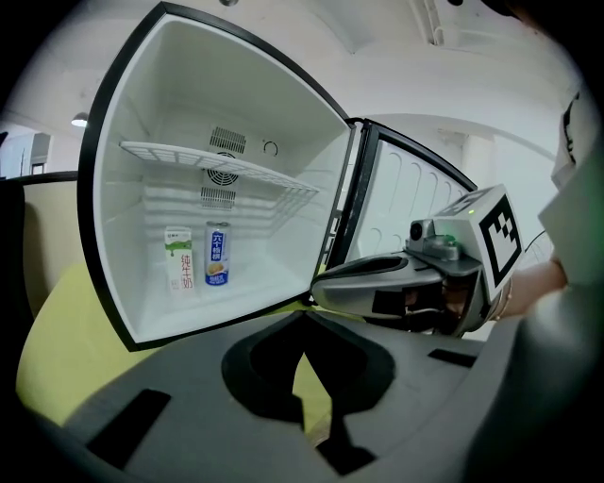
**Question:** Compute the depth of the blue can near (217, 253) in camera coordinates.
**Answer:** Along the camera's viewing axis, the blue can near (217, 253) is 25.9 cm out.

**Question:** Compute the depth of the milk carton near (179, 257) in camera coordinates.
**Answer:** Along the camera's viewing axis, the milk carton near (179, 257) is 21.3 cm out.

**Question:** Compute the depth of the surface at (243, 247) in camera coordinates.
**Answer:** Along the camera's viewing axis, the surface at (243, 247) is 42.1 cm out.

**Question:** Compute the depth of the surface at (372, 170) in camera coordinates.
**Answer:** Along the camera's viewing axis, the surface at (372, 170) is 26.6 cm out.

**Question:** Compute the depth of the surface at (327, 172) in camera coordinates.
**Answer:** Along the camera's viewing axis, the surface at (327, 172) is 31.3 cm out.

